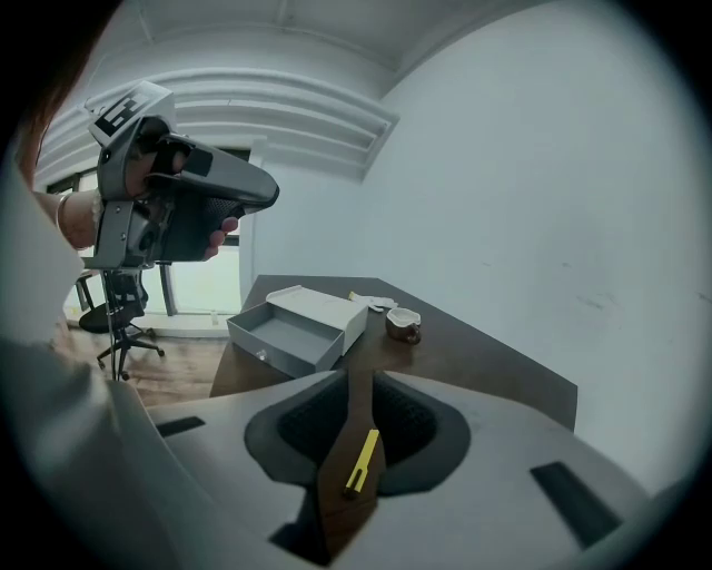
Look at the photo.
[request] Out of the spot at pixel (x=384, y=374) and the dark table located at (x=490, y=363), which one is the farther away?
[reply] dark table located at (x=490, y=363)
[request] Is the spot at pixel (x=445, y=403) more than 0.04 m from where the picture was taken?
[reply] yes
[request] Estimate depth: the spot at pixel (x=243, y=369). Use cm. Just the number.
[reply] 26.8
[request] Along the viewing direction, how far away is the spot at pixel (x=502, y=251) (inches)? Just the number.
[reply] 19.8
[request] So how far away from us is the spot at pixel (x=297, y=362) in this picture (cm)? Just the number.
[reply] 26.1
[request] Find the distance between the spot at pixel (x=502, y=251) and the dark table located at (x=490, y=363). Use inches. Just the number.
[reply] 15.9
